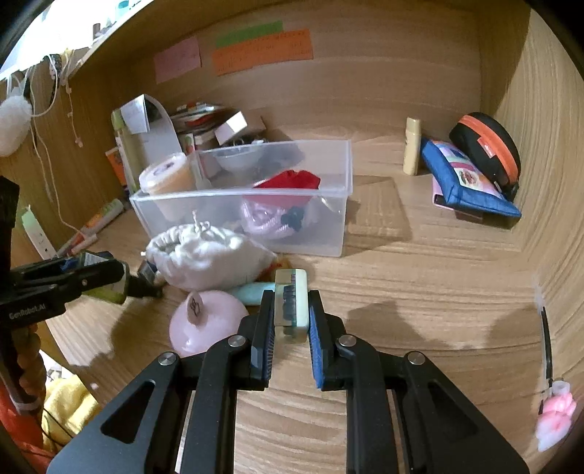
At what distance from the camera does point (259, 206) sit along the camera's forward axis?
7.78 inches

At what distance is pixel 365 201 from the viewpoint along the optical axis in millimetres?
293

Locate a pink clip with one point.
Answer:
(555, 419)

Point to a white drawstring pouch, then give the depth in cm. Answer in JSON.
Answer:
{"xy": [208, 259], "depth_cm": 15.1}

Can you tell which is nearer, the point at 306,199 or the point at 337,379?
the point at 337,379

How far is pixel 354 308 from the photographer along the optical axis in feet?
0.56

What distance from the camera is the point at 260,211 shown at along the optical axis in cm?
20.2

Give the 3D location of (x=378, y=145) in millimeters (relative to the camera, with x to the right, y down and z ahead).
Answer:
(170, -184, 375)

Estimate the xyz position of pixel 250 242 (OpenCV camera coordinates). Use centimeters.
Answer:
(-3.2, 0.0, 18.9)

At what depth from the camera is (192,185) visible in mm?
243

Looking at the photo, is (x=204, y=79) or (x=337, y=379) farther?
(x=204, y=79)

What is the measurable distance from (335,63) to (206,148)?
286 millimetres

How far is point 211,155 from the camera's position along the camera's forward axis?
33.9cm

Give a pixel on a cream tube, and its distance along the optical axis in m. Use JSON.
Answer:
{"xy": [412, 146], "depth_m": 0.306}

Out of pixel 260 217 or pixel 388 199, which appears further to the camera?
pixel 388 199

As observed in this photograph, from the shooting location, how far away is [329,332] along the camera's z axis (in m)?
0.08

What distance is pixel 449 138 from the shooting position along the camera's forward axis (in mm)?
308

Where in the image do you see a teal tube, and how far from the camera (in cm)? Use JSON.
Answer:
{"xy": [252, 291], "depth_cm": 17.5}

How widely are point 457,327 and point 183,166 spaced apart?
30.9 centimetres

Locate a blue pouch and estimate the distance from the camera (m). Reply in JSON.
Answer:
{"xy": [464, 178], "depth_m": 0.203}

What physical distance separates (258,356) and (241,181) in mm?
334

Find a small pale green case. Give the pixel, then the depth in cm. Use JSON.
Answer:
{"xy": [290, 306], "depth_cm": 10.4}

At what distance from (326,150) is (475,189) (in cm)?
20.8
